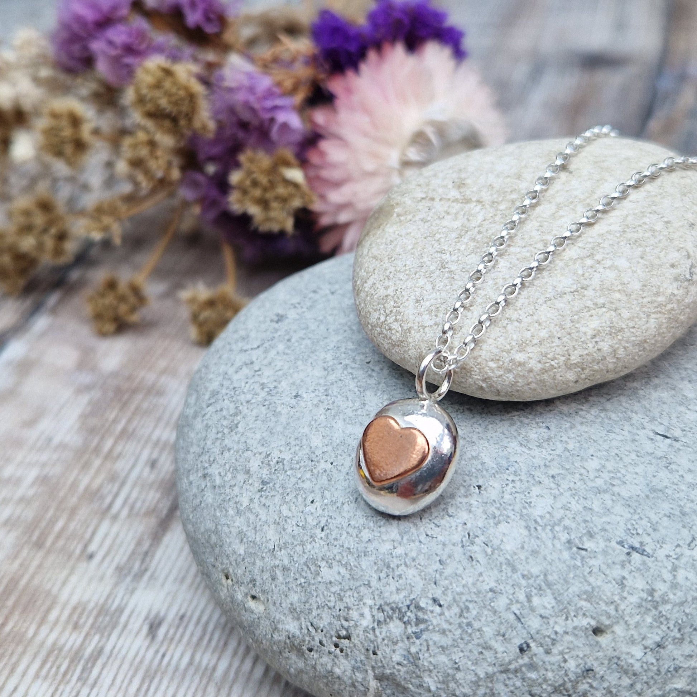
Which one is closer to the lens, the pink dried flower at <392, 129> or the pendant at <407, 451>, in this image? pendant
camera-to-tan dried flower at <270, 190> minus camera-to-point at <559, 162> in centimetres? 2.2
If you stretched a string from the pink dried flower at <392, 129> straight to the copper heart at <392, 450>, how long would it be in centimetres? 5.9
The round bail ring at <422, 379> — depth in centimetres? 11.7
